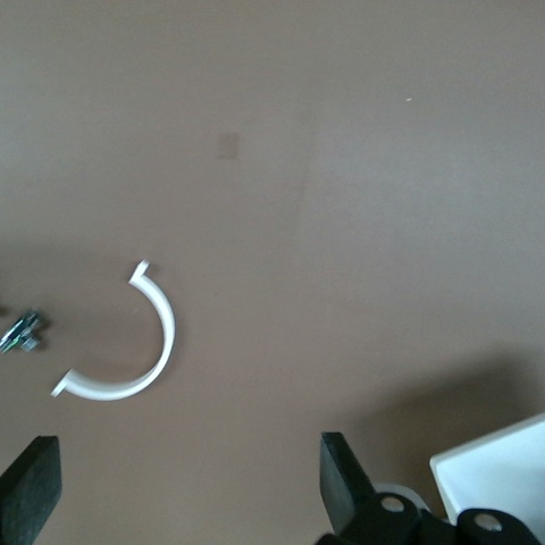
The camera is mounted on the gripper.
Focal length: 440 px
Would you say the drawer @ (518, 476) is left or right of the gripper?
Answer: right
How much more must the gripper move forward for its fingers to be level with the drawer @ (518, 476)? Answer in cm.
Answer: around 24.0 centimeters
